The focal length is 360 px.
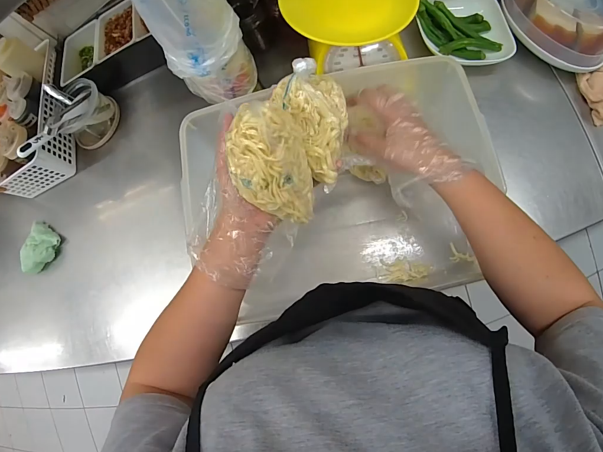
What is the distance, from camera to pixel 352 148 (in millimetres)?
366

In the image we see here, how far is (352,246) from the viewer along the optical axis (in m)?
0.46

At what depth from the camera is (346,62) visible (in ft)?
1.48

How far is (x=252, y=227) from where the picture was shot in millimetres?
350

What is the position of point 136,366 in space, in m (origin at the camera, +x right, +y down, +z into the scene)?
(-0.157, 0.137, 0.307)

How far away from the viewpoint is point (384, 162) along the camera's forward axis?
13.95 inches

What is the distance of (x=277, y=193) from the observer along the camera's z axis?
0.30 metres

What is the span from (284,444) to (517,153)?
18.59 inches

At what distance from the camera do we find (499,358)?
0.18 metres

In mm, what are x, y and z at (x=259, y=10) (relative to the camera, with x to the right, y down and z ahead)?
(-59, -330, 482)

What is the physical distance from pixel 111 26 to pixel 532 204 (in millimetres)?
780

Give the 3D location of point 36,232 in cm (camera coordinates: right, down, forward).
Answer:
(-49.9, 1.3, 55.3)

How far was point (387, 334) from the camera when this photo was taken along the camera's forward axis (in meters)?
0.23

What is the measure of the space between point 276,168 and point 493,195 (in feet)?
0.65

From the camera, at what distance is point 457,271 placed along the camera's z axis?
1.416ft
